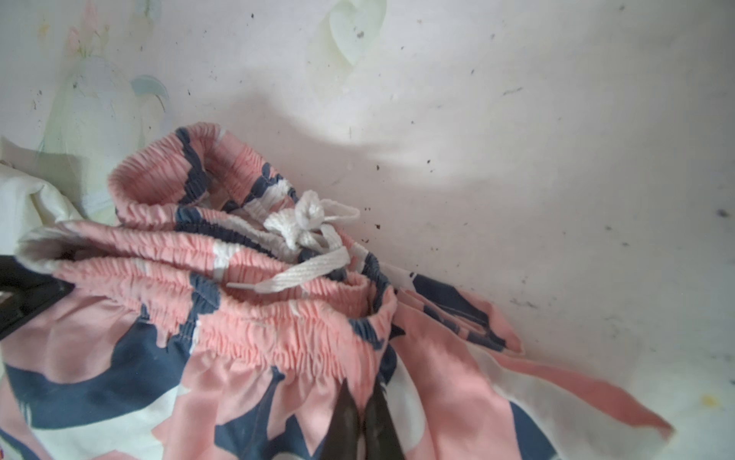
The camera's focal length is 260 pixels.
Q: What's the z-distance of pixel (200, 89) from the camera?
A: 18.7 centimetres
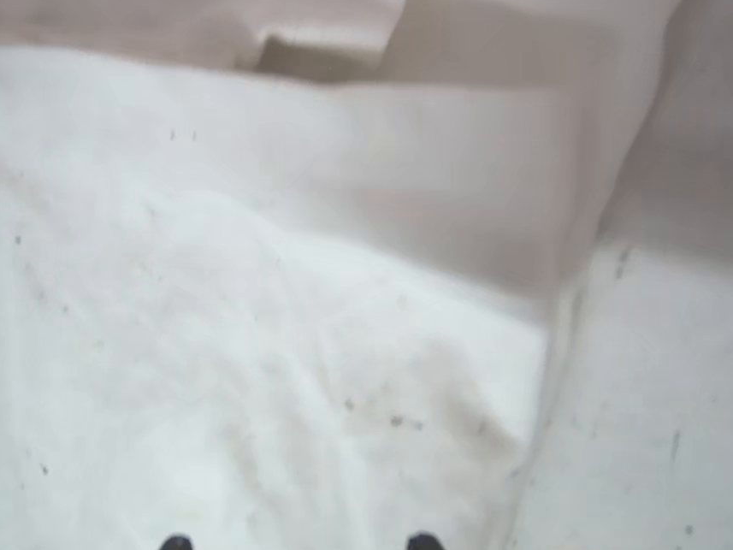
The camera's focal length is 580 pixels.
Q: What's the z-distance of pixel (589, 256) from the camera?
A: 14.8 centimetres
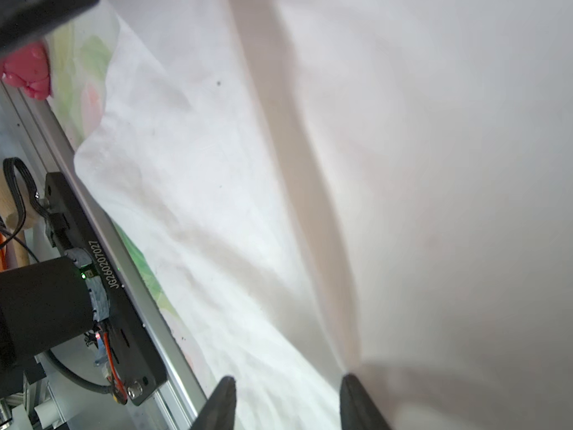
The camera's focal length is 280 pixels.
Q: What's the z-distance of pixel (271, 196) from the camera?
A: 10.8 centimetres
